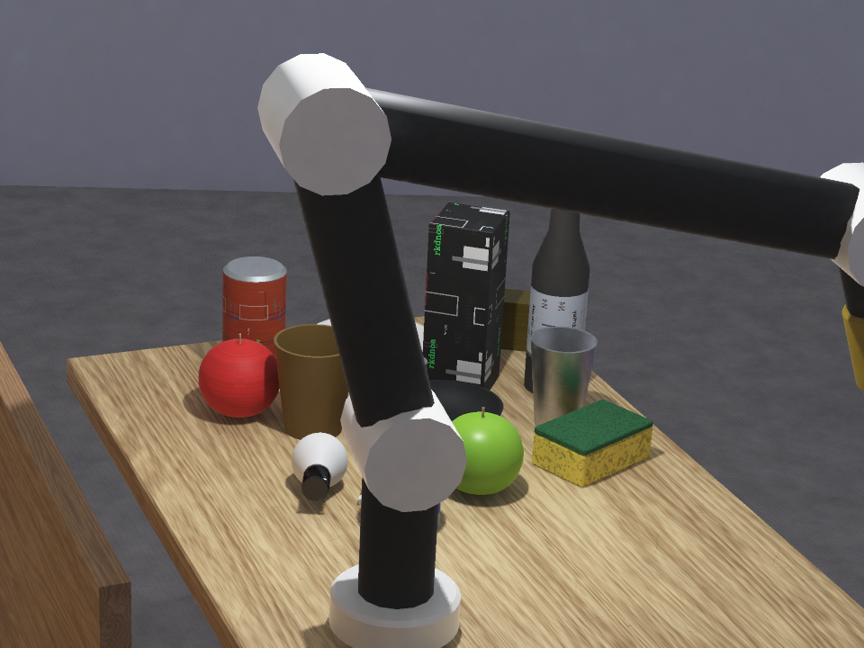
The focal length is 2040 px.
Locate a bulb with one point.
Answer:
(319, 463)

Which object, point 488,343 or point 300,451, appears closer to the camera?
point 300,451

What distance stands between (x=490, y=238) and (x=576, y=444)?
23.8 centimetres

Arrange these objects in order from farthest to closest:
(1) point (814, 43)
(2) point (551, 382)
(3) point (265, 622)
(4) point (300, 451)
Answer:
(1) point (814, 43)
(2) point (551, 382)
(4) point (300, 451)
(3) point (265, 622)

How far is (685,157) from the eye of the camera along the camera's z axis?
1.615 metres

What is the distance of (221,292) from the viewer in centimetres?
401.2

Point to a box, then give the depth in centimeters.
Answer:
(465, 293), 208.9 centimeters

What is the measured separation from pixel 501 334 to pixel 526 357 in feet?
0.128

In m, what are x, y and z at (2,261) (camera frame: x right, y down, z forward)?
(-0.865, -0.126, 4.109)

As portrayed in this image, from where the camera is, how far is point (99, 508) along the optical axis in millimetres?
3179

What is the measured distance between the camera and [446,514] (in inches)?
74.87

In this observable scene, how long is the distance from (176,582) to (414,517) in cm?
140.5

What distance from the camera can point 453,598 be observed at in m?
1.693

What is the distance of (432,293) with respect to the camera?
210.0 cm

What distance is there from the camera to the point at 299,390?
200.1cm

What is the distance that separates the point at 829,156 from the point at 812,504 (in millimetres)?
1504

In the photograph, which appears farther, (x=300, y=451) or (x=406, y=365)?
(x=300, y=451)

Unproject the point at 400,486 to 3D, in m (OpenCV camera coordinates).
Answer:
(-0.025, 0.128, 1.613)

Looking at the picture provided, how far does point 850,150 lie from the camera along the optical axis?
15.158 ft
